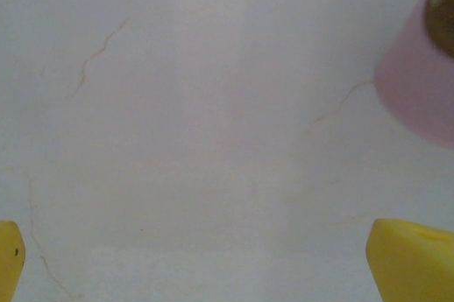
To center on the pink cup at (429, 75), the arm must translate right.
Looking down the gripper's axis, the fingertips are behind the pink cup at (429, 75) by 13.5 centimetres.
